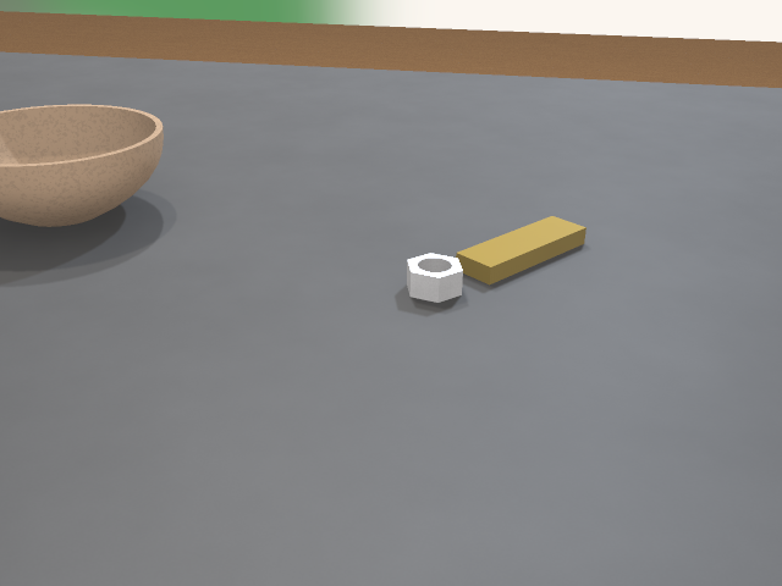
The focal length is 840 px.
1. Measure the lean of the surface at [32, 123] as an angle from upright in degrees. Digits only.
10
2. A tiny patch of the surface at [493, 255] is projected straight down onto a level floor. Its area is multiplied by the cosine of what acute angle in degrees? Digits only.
0
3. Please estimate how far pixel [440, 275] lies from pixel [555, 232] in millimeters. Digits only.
93
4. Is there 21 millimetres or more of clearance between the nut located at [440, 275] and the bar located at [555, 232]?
nope
